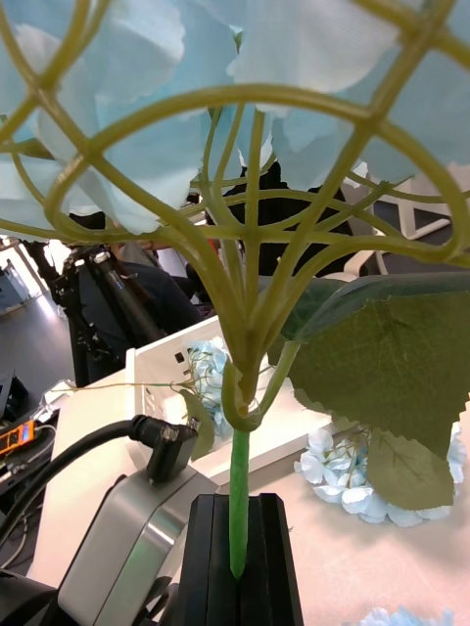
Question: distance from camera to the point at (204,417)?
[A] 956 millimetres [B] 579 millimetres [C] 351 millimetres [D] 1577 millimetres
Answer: B

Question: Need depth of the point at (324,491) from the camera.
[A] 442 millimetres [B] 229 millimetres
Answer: A

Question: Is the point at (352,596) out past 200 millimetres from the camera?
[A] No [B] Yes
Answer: B

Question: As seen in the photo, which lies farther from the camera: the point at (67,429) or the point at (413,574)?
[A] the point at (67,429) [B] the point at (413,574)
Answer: A

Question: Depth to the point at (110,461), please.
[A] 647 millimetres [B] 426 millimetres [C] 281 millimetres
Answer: A

